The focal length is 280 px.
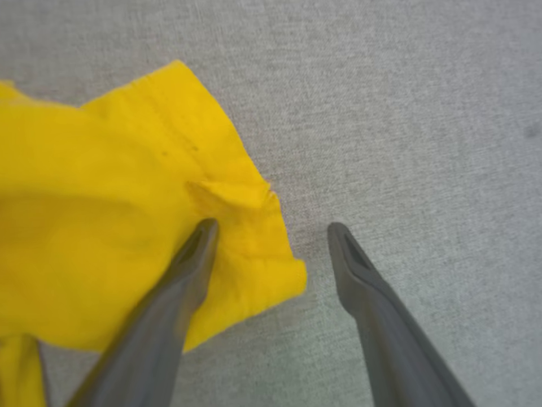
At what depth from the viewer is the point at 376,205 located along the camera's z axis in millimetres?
112

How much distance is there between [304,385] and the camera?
10.1 centimetres

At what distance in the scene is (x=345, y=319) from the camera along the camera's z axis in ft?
0.347

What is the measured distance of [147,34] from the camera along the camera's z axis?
3.88 inches

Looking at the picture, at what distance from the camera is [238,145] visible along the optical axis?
0.329 feet

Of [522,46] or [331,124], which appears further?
[522,46]

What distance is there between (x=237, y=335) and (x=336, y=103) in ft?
0.312

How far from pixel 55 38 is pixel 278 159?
0.090m

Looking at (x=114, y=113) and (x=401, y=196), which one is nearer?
(x=114, y=113)

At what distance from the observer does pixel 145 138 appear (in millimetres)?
91

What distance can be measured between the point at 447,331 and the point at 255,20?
149mm

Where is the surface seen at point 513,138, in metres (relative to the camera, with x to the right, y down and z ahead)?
(0.117, -0.031, 0.134)

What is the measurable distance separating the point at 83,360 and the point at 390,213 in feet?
0.399

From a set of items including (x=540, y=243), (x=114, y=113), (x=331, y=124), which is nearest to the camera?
(x=114, y=113)

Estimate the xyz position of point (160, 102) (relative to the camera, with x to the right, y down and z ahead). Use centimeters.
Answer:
(-3.8, -3.5, 9.4)

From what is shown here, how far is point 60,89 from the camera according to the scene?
9.0 cm

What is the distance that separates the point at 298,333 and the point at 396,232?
0.055m

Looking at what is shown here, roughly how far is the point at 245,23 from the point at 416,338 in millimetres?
118

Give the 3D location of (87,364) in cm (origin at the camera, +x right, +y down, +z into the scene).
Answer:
(-5.9, 5.2, 8.7)

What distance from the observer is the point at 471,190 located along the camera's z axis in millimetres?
125

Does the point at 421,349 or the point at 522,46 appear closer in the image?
the point at 421,349

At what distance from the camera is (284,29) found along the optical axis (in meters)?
0.111

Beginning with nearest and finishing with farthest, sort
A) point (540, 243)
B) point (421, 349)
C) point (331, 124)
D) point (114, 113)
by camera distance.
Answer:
point (421, 349) < point (114, 113) < point (331, 124) < point (540, 243)
